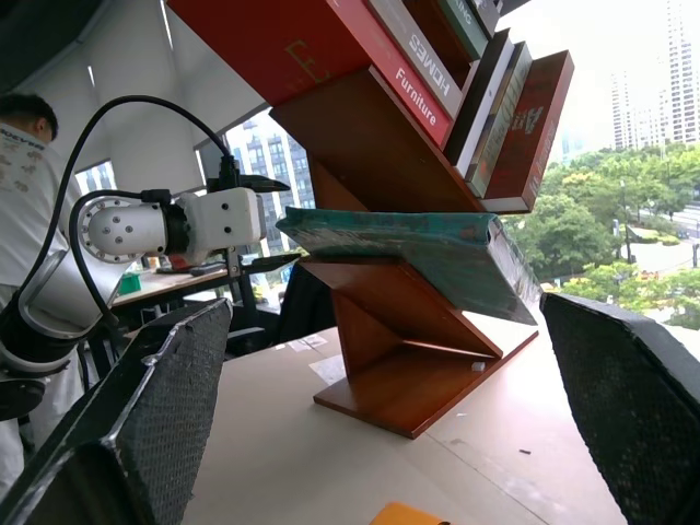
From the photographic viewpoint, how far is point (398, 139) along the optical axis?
37.4 cm

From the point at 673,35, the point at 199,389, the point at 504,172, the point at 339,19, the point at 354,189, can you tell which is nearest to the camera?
the point at 199,389

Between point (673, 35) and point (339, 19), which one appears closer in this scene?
point (339, 19)

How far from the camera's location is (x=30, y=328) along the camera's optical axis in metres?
0.340

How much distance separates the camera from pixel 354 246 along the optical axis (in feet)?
1.199

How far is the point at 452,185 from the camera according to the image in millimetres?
394

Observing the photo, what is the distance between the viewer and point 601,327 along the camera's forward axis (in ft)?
0.256

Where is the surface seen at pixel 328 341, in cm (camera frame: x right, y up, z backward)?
(-2.6, -12.6, -68.1)

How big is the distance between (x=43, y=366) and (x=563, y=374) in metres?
0.410

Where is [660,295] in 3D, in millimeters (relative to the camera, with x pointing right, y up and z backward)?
(841, -90, -1139)

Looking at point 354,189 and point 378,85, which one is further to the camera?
point 354,189

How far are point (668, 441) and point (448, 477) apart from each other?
300mm

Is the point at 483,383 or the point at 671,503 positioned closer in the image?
the point at 671,503

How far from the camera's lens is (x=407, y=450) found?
370 mm

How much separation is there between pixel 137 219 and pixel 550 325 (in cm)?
32.4

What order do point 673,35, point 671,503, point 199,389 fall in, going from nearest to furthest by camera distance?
point 671,503 → point 199,389 → point 673,35

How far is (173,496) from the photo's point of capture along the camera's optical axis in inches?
2.72

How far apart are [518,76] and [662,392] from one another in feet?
1.423

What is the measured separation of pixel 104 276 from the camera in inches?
13.31

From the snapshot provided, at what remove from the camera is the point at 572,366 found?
89mm

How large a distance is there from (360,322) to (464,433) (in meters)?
0.197

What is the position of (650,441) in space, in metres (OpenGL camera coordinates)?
(0.046, -0.027, -0.065)

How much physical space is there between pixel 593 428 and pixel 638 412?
0.050 feet
